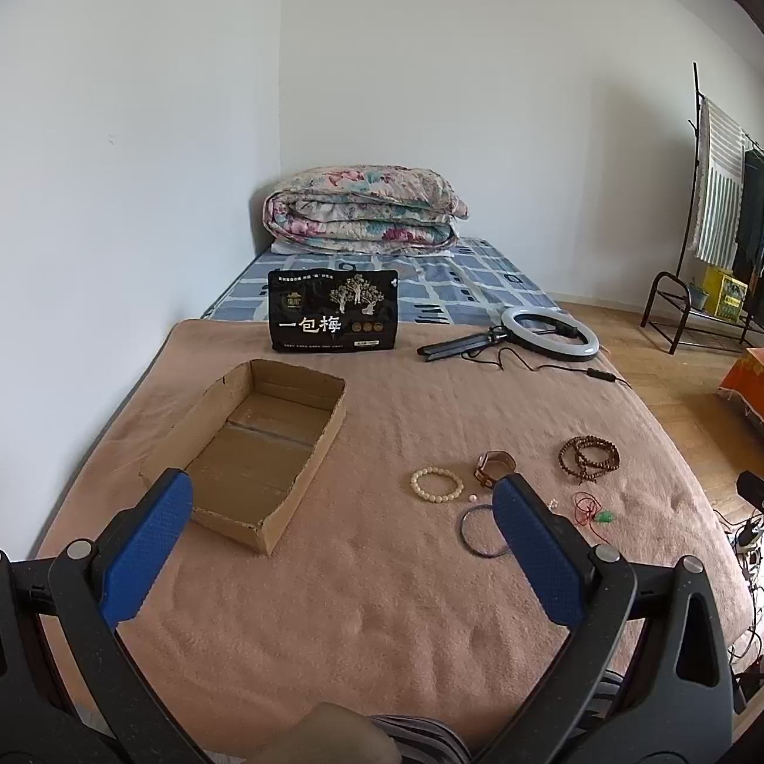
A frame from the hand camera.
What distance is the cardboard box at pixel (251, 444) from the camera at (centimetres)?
Maybe 46.6 centimetres.

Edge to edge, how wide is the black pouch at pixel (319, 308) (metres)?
About 0.149 metres.

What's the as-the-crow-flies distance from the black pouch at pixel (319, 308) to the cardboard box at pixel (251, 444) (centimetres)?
roughly 28.4 centimetres

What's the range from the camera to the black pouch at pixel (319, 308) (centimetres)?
It's about 64.0 centimetres away.

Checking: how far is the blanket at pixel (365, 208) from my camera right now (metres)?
1.190 metres, roughly.

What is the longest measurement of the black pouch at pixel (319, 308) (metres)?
Probably 0.232 metres.

